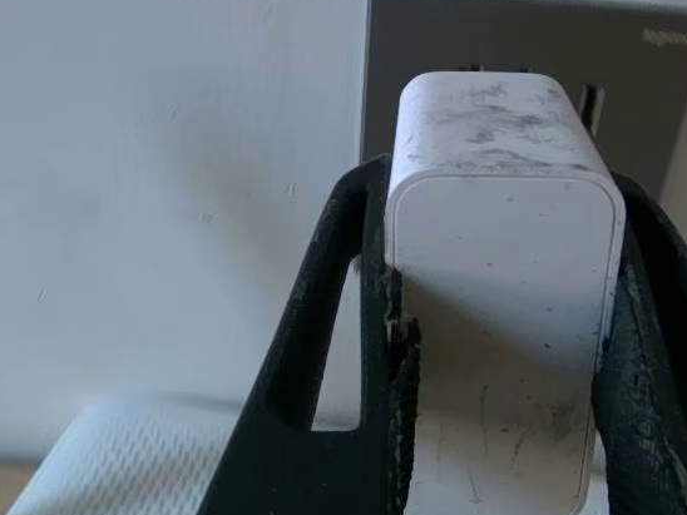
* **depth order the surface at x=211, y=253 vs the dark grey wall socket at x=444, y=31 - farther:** The surface at x=211, y=253.
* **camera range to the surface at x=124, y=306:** 29 cm.
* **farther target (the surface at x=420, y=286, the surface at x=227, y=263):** The surface at x=227, y=263.
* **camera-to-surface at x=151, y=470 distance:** 27 cm.
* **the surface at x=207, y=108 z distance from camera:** 24 cm.
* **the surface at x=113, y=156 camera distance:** 25 cm.
